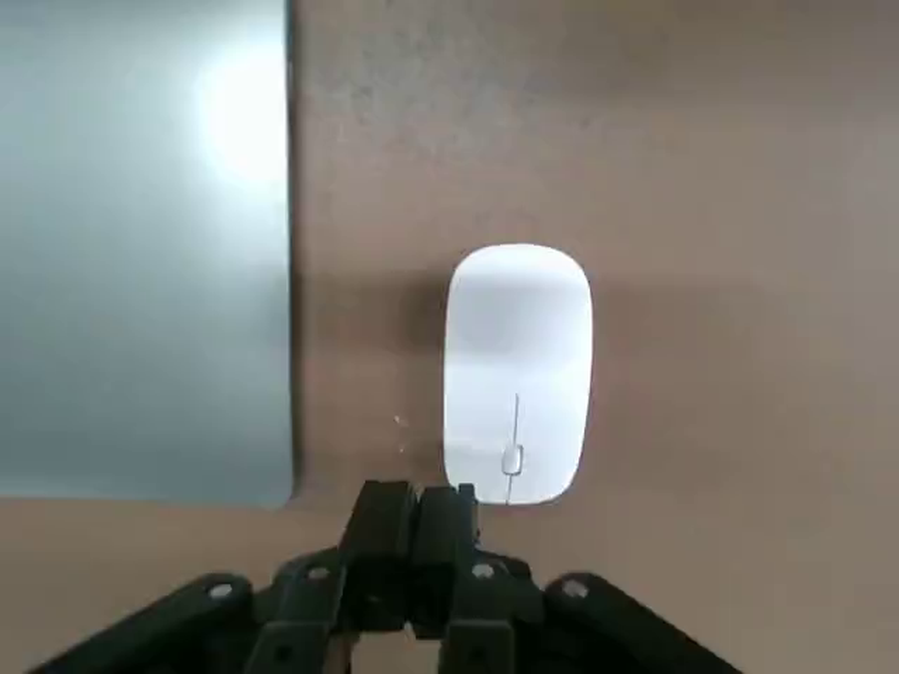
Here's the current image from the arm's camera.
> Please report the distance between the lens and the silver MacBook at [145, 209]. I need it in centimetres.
Approximately 20.8 centimetres.
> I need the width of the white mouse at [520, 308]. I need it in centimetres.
Approximately 6.0 centimetres.
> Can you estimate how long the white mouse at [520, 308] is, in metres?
Approximately 0.110 metres.
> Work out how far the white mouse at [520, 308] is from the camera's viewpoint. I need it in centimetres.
Approximately 21.7 centimetres.
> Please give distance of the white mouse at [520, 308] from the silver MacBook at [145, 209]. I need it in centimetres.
Approximately 15.1 centimetres.
